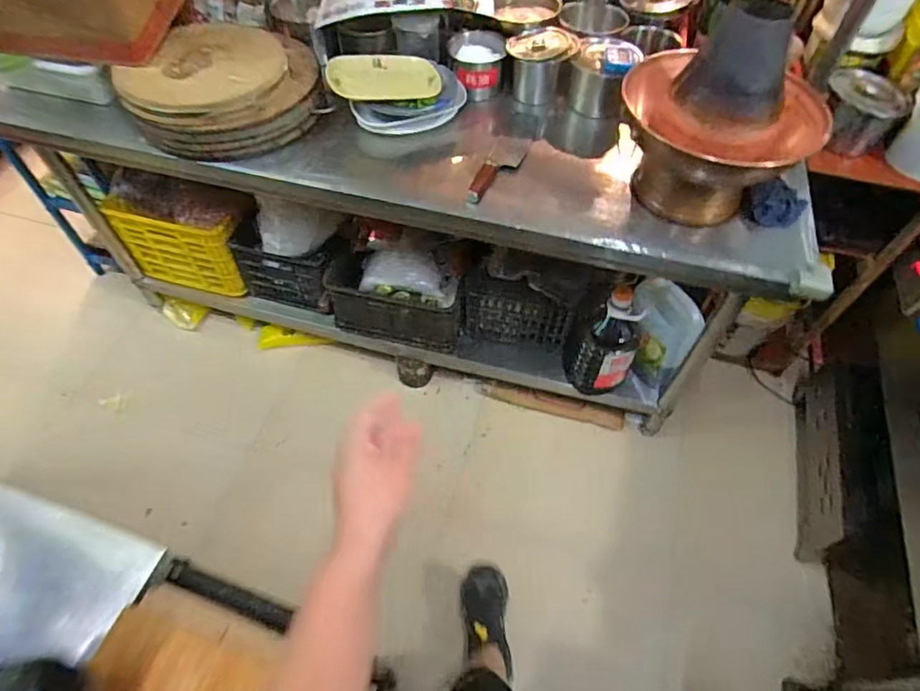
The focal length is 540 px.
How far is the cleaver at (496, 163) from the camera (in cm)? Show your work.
Opposite edges: (516, 138), (476, 204)
Actual span ≈ 15.3 cm
Span in the image = √((516 - 476)² + (204 - 138)²) = 77 px
Distance = focal length × actual span / span in the image = 540 × 15.3 / 77 = 107.3 cm
